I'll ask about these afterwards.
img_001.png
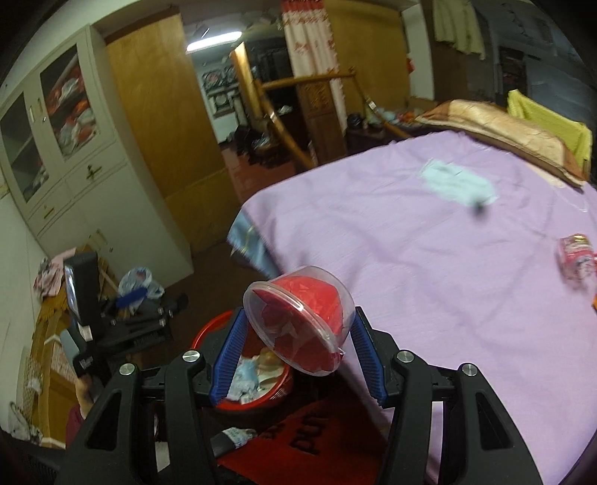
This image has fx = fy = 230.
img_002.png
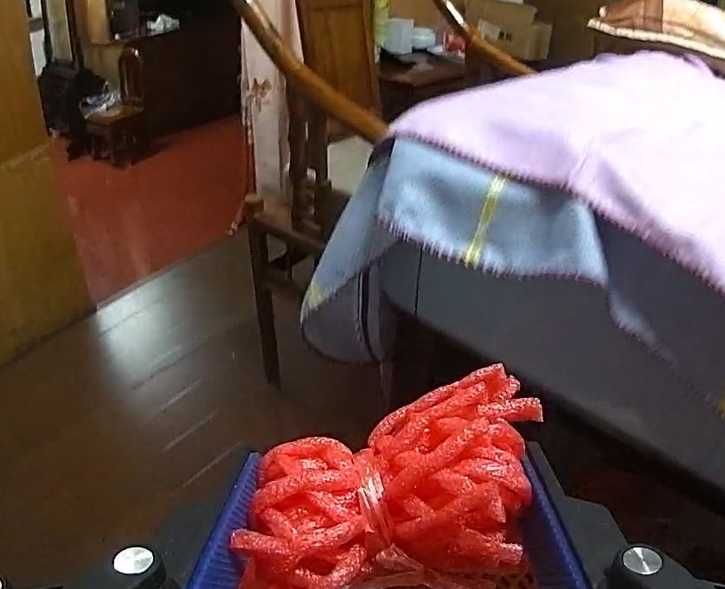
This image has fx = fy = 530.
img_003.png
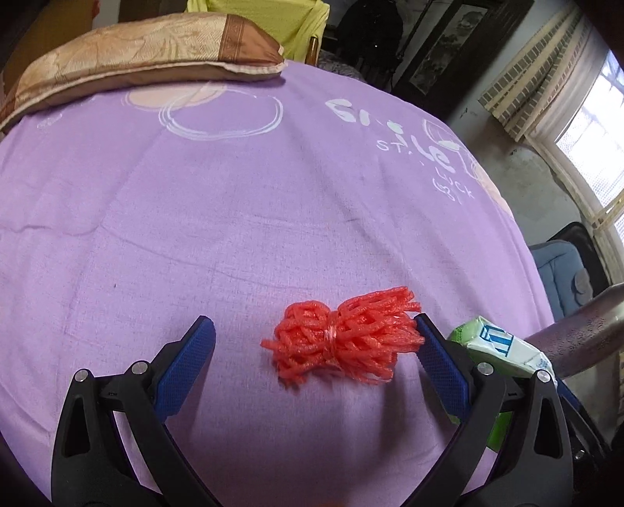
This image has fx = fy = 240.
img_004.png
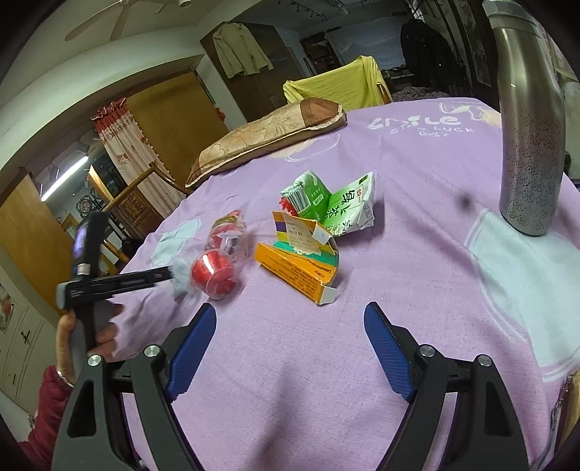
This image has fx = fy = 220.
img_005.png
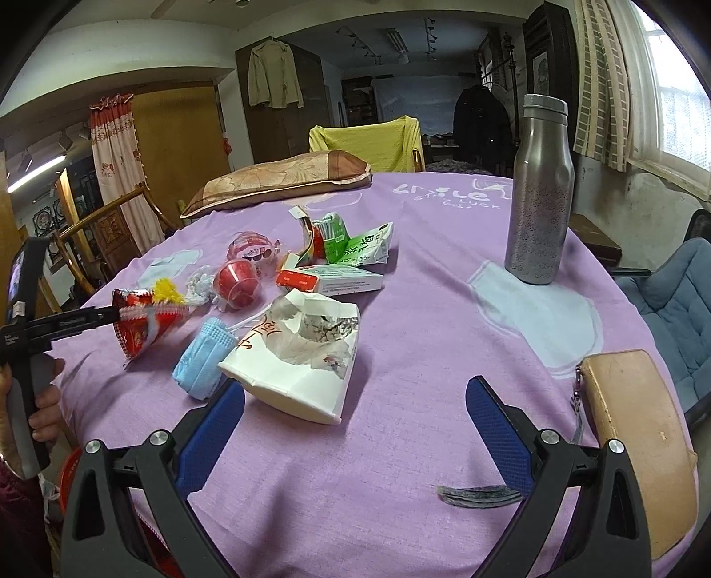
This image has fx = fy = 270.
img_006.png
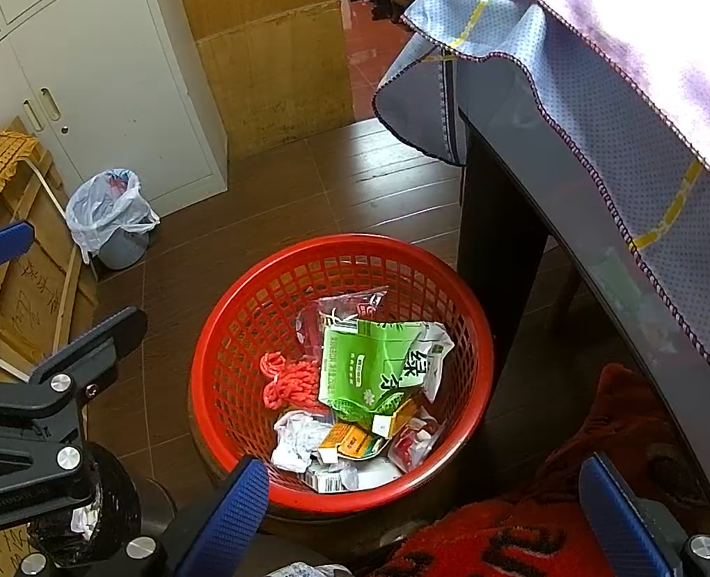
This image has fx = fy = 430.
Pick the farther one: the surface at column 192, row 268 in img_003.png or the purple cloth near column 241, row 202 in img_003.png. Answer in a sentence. The purple cloth near column 241, row 202 in img_003.png lies farther out.
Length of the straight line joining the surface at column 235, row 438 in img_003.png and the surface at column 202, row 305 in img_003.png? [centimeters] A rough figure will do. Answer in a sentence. I get 7 cm.
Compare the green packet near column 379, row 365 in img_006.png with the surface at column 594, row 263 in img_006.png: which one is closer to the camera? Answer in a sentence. The surface at column 594, row 263 in img_006.png is closer to the camera.
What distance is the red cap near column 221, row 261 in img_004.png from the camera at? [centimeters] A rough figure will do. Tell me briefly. Around 23 cm.
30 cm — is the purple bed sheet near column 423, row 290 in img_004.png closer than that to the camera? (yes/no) Yes
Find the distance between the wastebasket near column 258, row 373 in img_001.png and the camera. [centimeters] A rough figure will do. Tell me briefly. About 44 cm from the camera.
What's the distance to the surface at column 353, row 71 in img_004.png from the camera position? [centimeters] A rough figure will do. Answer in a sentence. That's 90 cm.
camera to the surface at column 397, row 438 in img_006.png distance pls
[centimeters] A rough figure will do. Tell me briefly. Somewhere near 31 cm.
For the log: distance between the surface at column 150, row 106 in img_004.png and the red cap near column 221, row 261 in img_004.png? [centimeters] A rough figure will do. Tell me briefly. Around 236 cm, point to point.
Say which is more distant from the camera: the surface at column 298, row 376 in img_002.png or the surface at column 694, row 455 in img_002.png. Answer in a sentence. The farther one is the surface at column 298, row 376 in img_002.png.
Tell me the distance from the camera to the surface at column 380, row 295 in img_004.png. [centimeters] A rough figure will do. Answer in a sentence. That's 16 cm.
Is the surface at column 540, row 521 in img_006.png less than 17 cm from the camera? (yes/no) No
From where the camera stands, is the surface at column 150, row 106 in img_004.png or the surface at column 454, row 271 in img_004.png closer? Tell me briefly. the surface at column 454, row 271 in img_004.png
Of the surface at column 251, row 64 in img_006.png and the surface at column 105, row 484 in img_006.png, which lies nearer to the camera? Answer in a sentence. The surface at column 105, row 484 in img_006.png is closer to the camera.
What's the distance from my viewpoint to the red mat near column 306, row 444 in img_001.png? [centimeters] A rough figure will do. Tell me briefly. Estimated at 25 cm.
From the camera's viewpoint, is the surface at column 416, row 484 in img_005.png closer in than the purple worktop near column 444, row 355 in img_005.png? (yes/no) Yes
